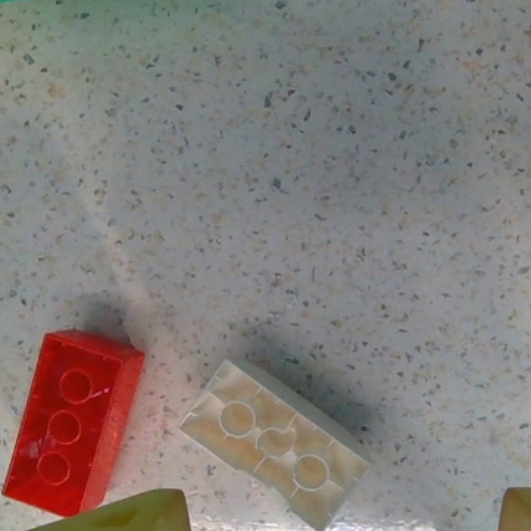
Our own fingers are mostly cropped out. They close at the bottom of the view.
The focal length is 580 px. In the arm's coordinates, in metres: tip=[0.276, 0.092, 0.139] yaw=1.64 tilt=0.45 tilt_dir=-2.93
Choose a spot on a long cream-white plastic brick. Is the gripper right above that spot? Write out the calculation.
Long cream-white plastic brick: pixel (249, 417)
Spot straight below the gripper: (365, 390)
Gap right in the picture ≈ -0.040 m
Gap up in the picture ≈ -0.005 m
Picture right, in the arm's axes = (cos(yaw), sin(yaw)) = (cos(1.64), sin(1.64)) = (-0.069, 0.998)
Picture up, in the arm's axes = (-sin(yaw), cos(yaw)) = (-0.998, -0.069)
Move = gap right × picture right + gap up × picture up = -0.040 × (-0.069, 0.998) + (-0.005) × (-0.998, -0.069) = (0.008, -0.040) m
Target = tip + move = (0.276, 0.092) + (0.008, -0.040) = (0.284, 0.052) m
Distance to move = √(0.008² + (-0.040)²) = 0.041 m
Lined up (within 0.02 m)? 0.041 ≥ 0.02, so no
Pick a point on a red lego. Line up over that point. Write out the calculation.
Red lego: pixel (86, 380)
Spot straight below the gripper: (365, 390)
Gap right in the picture ≈ -0.101 m
Gap up in the picture ≈ 0.007 m
Picture right, in the arm's axes = (cos(yaw), sin(yaw)) = (cos(1.64), sin(1.64)) = (-0.069, 0.998)
Picture up, in the arm's axes = (-sin(yaw), cos(yaw)) = (-0.998, -0.069)
Move = gap right × picture right + gap up × picture up = -0.101 × (-0.069, 0.998) + 0.007 × (-0.998, -0.069) = (0.000, -0.101) m
Target = tip + move = (0.276, 0.092) + (0.000, -0.101) = (0.276, -0.009) m
Distance to move = √(0.000² + (-0.101)²) = 0.101 m
Lined up before the move (within 0.02 m)? 0.101 ≥ 0.02, so no
